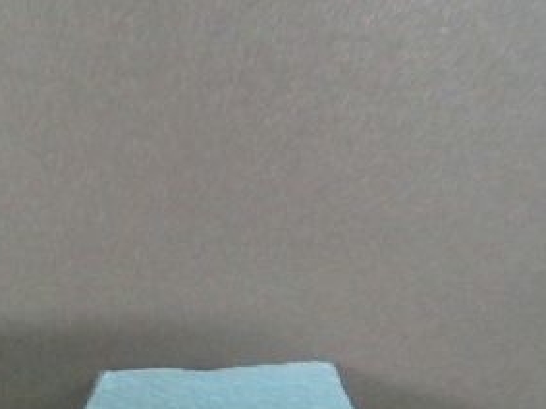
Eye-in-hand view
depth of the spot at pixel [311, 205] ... 193 millimetres
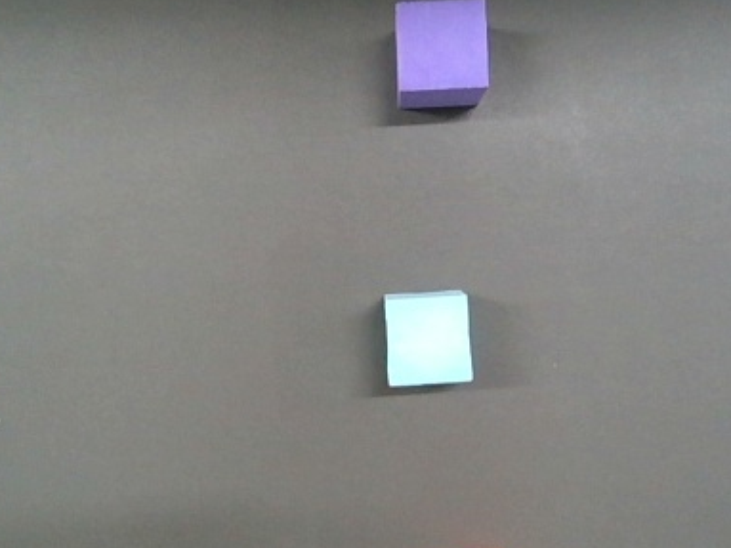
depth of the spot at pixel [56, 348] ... 585 millimetres
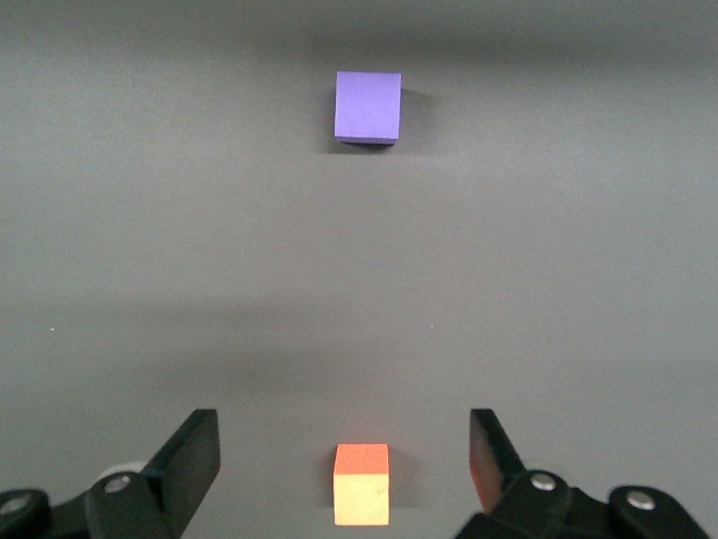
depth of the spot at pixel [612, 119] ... 483 millimetres
